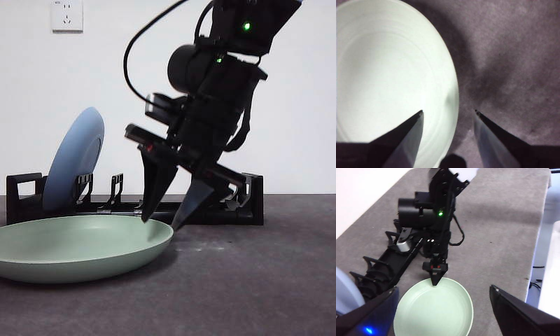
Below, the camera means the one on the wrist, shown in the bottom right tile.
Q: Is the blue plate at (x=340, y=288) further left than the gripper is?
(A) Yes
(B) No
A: A
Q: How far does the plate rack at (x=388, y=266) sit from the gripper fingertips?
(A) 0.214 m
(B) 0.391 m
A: B
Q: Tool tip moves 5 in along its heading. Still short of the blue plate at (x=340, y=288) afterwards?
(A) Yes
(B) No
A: A
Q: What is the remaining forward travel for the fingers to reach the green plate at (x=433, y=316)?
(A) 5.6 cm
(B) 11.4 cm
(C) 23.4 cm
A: C
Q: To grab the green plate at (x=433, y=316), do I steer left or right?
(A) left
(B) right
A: A
